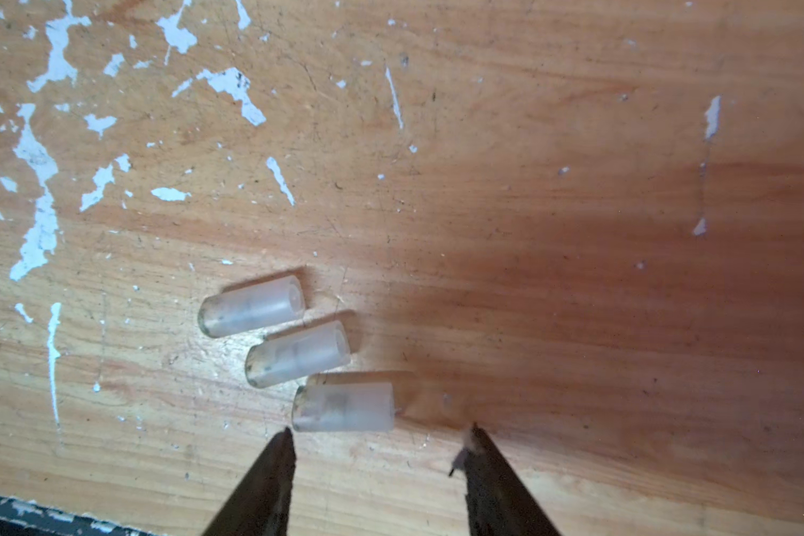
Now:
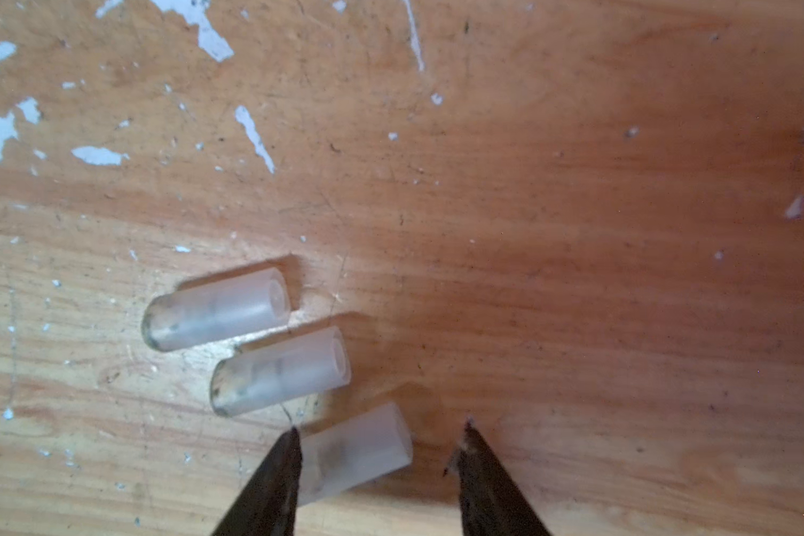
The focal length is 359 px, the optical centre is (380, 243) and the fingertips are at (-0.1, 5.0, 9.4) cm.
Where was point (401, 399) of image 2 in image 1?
[389, 380]
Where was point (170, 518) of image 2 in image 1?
[212, 474]
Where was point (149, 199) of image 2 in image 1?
[204, 225]
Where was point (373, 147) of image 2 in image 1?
[367, 185]
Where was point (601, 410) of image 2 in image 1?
[552, 392]
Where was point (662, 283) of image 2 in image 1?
[596, 288]
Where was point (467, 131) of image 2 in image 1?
[436, 172]
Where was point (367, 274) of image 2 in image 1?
[362, 280]
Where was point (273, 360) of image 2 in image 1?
[291, 344]
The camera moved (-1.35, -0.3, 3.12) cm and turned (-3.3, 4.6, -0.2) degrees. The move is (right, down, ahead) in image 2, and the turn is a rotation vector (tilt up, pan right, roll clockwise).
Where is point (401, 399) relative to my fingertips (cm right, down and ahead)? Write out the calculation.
In image 1: (389, 380)
Lens distortion: small
With the camera's turn undone = (389, 380) rotated by (3.3, -4.6, 0.2) degrees = (360, 357)
Parallax in y = 357 - 399 = -42 px
Pixels from centre = 357 - 243 = 114 px
Depth = (focal length * move down - pixels from centre * move ahead) / parallax = (359 * (-0.3) - 114 * 3.12) / (-42) = (-107.7 - 355.68) / (-42) = -463.38 / (-42) = 11.0 cm
Right of the camera ~ 0.6 cm
Down from the camera ~ 4.5 cm
Offset = (right, down, depth) - fingertips = (0.6, 4.5, 11.0) - (-0.1, 5.0, 9.4) = (0.7, -0.5, 1.6) cm
If I closed now, would that point be between the fingertips? no
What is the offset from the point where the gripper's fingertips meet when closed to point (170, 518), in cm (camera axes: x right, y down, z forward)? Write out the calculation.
In image 1: (212, 474)
Lens distortion: small
With the camera's turn undone = (212, 474) rotated by (3.3, -4.6, 0.2) degrees = (181, 454)
Parallax in y = 454 - 518 = -64 px
Pixels from centre = 454 - 243 = 211 px
Depth = (focal length * move down - pixels from centre * move ahead) / parallax = (359 * (-0.3) - 211 * 3.12) / (-64) = (-107.7 - 658.32) / (-64) = -766.02 / (-64) = 12.0 cm
Right of the camera ~ -7.0 cm
Down from the camera ~ 8.6 cm
Offset = (right, down, depth) - fingertips = (-7.0, 8.6, 12.0) - (-0.1, 5.0, 9.4) = (-6.9, 3.6, 2.6) cm
If I closed now, would that point be between the fingertips? no
